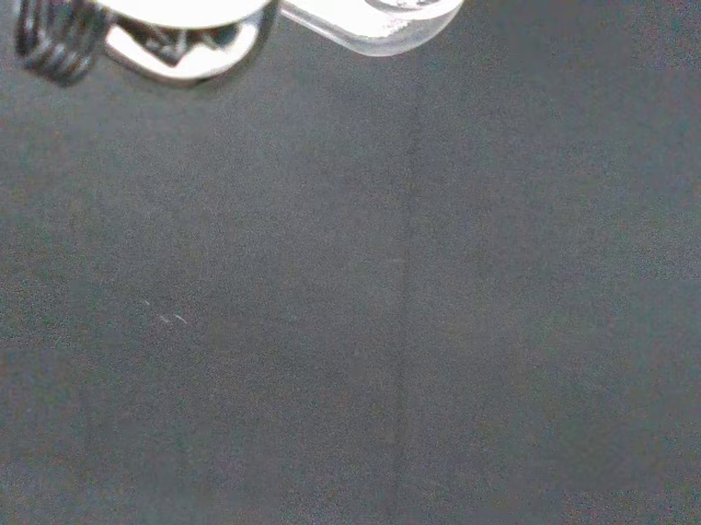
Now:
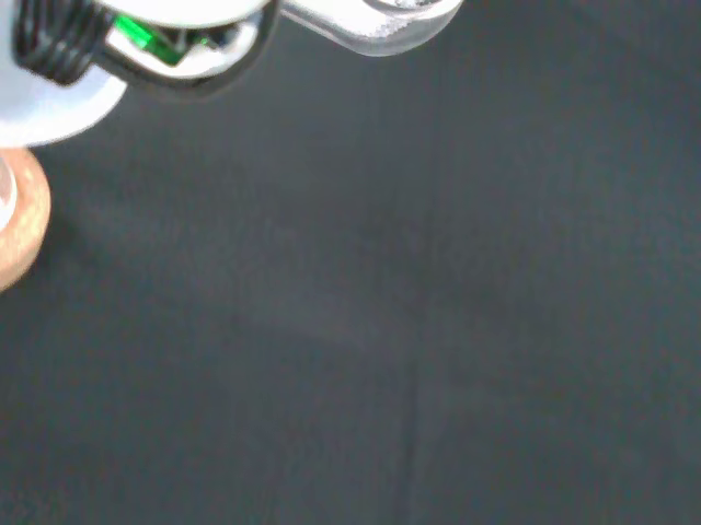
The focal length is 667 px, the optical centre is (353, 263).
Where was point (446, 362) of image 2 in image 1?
[443, 485]
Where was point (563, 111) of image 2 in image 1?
[602, 85]
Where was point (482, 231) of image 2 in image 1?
[491, 273]
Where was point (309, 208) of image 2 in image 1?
[216, 281]
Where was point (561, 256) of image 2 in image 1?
[615, 291]
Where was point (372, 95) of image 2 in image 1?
[315, 105]
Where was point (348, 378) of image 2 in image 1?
out of view
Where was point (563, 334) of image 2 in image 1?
[628, 408]
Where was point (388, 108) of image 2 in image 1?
[339, 120]
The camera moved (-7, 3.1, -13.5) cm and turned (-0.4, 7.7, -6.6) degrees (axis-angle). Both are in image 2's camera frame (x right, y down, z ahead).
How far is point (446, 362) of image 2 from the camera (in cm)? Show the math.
Match in image 1: (443, 485)
Lens distortion: small
Without the rotation = (443, 485) rotated by (0.4, -7.7, 6.6) degrees = (327, 482)
Disparity in y = 482 − 362 = 120 px
Pixels from centre = 482 − 263 = 219 px
Depth = (focal length × move down − pixels from centre × move ahead) ÷ disparity = (667 × 3.1 − 219 × (-13.5)) ÷ 120 = (2067.7 − (-2956.5)) ÷ 120 = 5024.2 ÷ 120 = 41.9 cm
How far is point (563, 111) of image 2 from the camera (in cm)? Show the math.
Match in image 1: (602, 85)
Lens distortion: small
Without the rotation = (602, 85) rotated by (0.4, -7.7, 6.6) degrees = (523, 111)
Disparity in x = 523 − 563 = -40 px
Pixels from centre = 523 − 353 = 170 px
Depth = (focal length × move right − pixels from centre × move ahead) ÷ disparity = (667 × (-7) − 170 × (-13.5)) ÷ (-40) = (-4669 − (-2295)) ÷ (-40) = -2374 ÷ (-40) = 59.4 cm
